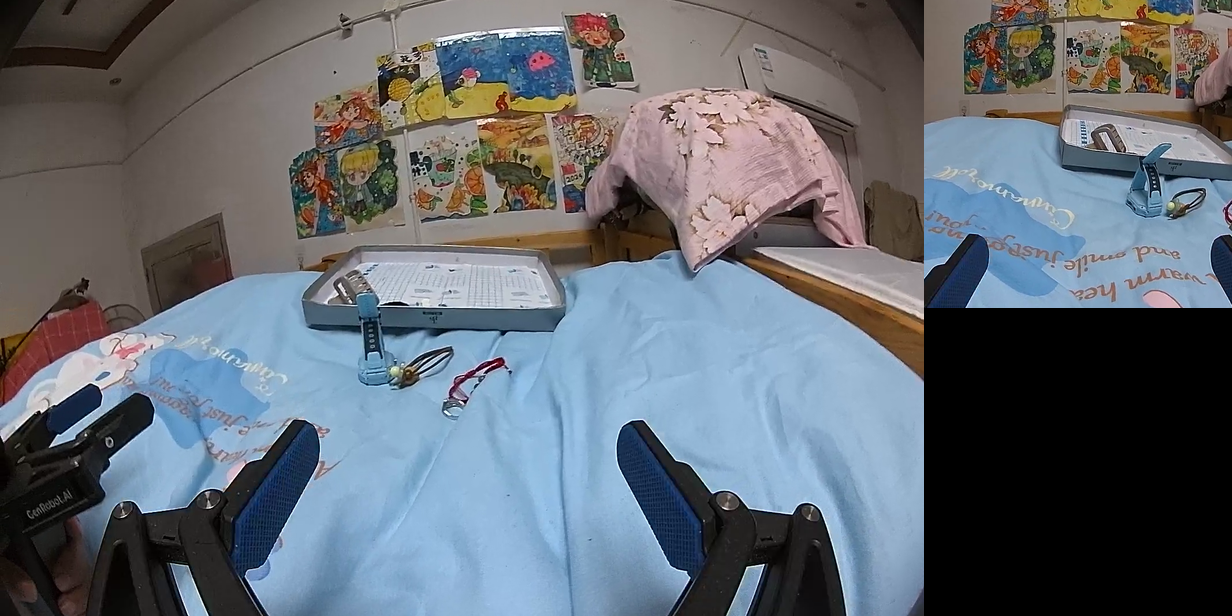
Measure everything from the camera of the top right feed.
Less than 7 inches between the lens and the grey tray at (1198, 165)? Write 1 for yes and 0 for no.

0

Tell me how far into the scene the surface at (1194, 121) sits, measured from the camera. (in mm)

1237 millimeters

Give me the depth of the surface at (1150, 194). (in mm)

340 millimeters

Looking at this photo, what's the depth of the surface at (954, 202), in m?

0.270 meters

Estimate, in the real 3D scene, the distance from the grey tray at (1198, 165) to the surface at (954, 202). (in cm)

36.8 centimeters

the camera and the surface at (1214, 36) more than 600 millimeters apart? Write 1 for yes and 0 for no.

1

